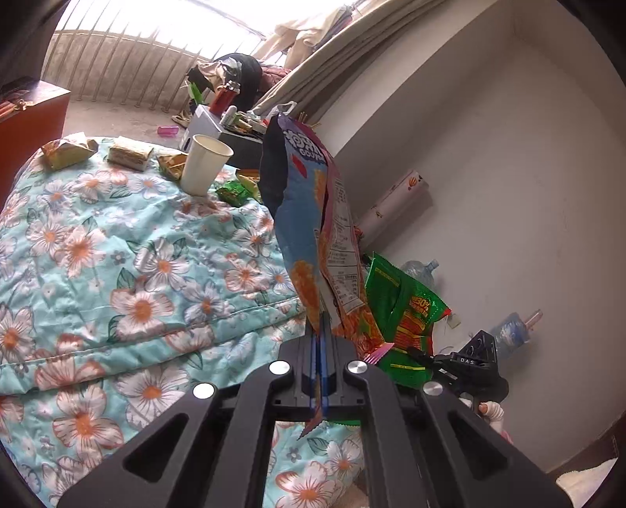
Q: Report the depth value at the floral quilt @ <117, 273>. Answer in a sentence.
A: The scene depth at the floral quilt @ <117, 273> is 18 centimetres.
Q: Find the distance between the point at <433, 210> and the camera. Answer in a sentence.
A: The estimated depth of the point at <433, 210> from the camera is 154 centimetres.
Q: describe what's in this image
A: A black gripper is at a colorful snack bag beside a bed with a floral quilt, with a cup and small packets on the bed and a railing in the bright background.
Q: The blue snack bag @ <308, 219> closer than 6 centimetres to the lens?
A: No.
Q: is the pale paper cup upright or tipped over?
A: upright
